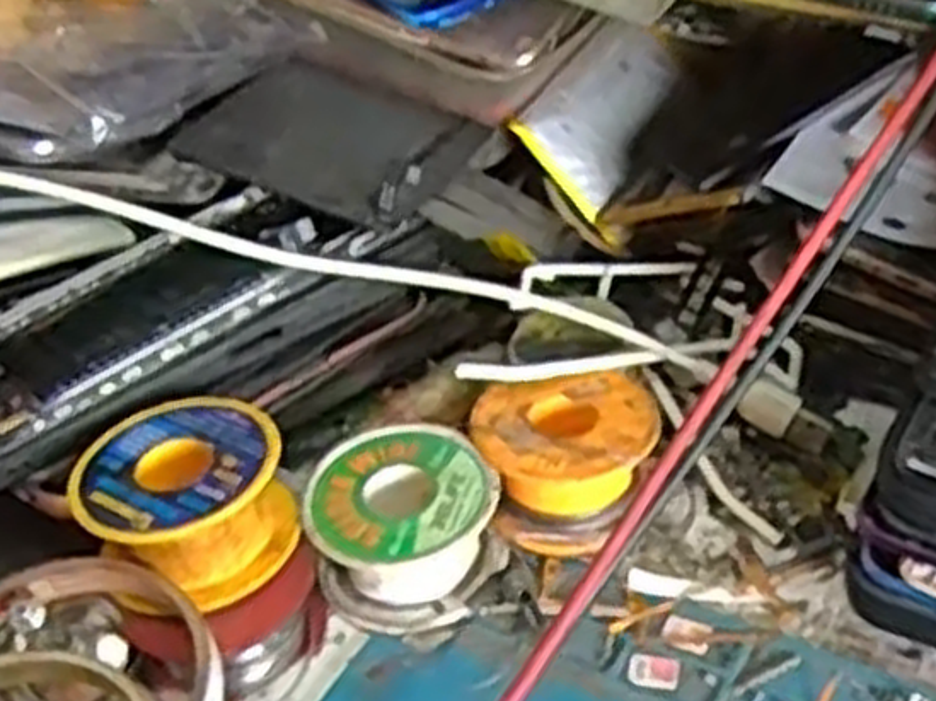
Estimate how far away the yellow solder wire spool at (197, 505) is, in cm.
34.5
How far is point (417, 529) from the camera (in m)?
0.350
